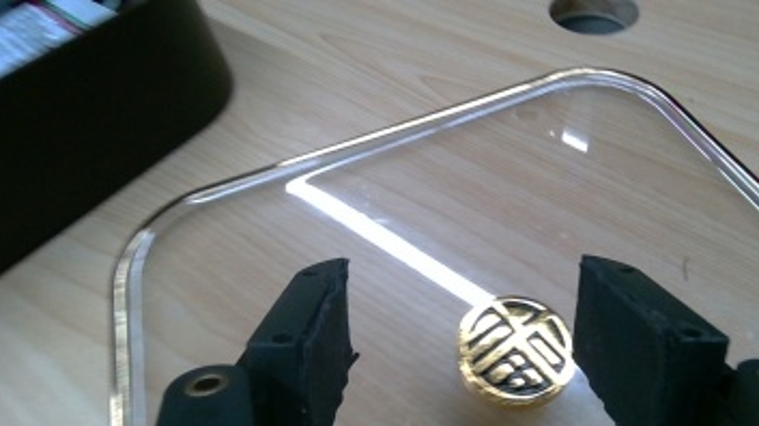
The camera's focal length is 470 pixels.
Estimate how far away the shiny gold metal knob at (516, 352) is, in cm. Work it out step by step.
True size ≈ 3.7 cm
Opposite edges: (516, 297), (516, 403)
Size in the image = 403 - 297 = 106 px
Distance = focal length · true size / size in the image = 470 · 3.7 / 106 = 16.4 cm
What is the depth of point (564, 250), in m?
0.181
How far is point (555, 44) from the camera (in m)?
0.252
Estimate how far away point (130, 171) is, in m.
0.216
